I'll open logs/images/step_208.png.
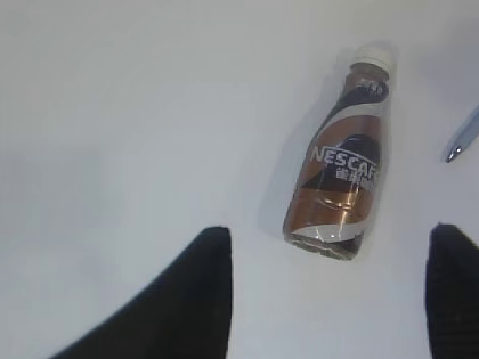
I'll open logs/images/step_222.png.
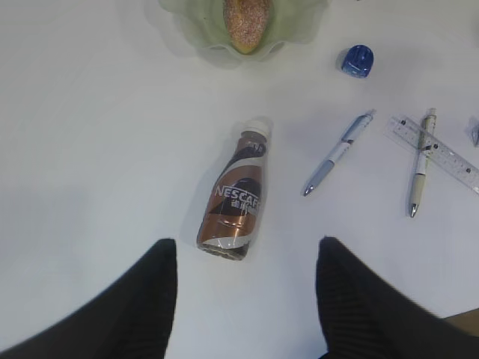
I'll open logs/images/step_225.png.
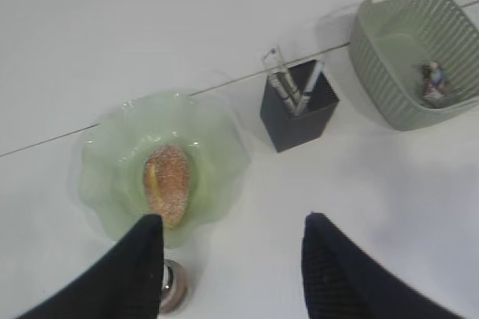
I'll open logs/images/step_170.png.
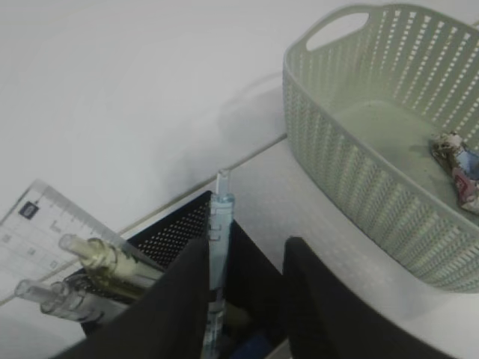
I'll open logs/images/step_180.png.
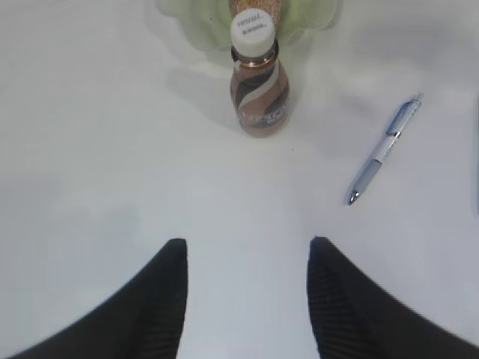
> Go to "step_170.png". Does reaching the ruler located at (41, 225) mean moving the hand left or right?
left
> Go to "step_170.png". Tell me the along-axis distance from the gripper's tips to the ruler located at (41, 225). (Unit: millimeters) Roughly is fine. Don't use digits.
six millimetres
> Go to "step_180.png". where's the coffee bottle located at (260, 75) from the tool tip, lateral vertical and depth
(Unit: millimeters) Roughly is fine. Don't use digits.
right twelve millimetres, up thirty-six millimetres, forward two hundred five millimetres
